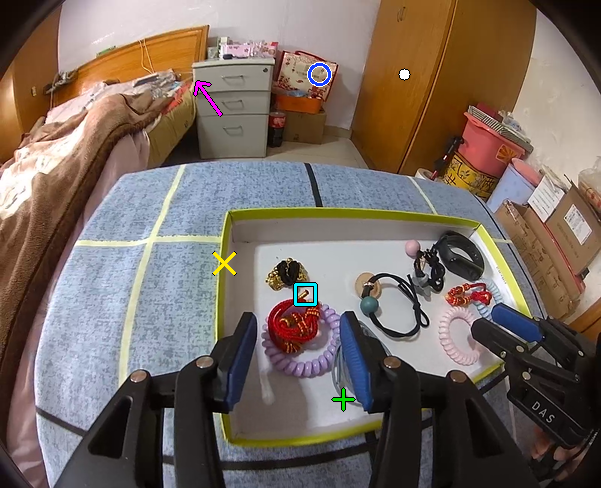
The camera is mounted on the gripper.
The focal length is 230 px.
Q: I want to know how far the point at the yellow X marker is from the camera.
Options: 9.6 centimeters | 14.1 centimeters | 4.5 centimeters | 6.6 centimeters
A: 14.1 centimeters
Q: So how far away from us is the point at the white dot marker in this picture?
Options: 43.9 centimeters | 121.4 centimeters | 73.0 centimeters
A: 73.0 centimeters
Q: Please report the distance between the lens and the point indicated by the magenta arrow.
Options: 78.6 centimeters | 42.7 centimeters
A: 78.6 centimeters
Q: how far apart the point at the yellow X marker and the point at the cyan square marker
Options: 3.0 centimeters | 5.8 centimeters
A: 5.8 centimeters
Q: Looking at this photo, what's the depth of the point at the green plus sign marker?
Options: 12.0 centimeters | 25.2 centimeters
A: 12.0 centimeters
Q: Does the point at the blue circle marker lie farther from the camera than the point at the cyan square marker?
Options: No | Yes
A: Yes
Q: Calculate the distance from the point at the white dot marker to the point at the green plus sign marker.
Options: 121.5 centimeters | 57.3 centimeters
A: 121.5 centimeters
